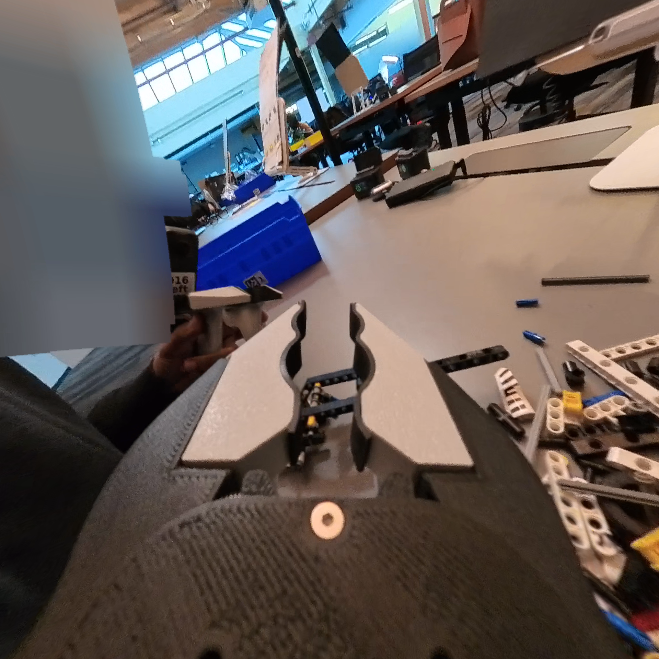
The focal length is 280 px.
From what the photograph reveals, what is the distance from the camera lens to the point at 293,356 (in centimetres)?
10.2

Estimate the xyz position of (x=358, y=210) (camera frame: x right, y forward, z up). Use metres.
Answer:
(0.068, 0.659, 0.282)

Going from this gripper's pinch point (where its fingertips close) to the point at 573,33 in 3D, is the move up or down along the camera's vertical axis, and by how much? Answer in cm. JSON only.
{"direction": "up", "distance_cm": 25.9}

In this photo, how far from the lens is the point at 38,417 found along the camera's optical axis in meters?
0.24

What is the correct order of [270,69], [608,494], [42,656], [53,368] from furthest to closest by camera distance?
[53,368]
[270,69]
[608,494]
[42,656]

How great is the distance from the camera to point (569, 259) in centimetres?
25.7

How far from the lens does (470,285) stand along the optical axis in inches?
11.49

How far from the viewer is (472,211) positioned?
408 millimetres

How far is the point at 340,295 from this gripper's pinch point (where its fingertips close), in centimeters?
25.4

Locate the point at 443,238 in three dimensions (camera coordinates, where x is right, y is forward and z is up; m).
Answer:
(0.160, 0.389, 0.128)

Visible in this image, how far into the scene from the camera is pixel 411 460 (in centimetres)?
6.4

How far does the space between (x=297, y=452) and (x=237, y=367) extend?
0.480ft

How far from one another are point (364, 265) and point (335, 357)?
19.3 centimetres

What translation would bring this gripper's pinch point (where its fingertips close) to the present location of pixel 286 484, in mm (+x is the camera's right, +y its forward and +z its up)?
(-34, 67, -137)

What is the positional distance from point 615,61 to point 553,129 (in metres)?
1.65

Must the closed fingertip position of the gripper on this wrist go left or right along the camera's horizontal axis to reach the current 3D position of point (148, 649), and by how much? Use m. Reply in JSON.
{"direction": "left", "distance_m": 0.024}

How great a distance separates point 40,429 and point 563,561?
1.129ft

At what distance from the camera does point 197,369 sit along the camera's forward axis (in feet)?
0.93

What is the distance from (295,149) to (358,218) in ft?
14.14

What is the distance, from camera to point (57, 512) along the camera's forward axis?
208 millimetres

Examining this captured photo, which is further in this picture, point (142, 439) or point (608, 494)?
point (608, 494)

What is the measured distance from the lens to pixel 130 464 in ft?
0.21

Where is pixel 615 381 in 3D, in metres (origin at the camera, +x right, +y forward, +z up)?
(0.167, 0.161, -0.030)

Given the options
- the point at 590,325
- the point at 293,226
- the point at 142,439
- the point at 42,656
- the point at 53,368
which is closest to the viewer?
the point at 42,656

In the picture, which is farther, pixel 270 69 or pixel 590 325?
pixel 270 69

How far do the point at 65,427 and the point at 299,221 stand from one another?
0.41 meters

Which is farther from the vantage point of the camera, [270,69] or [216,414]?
[270,69]
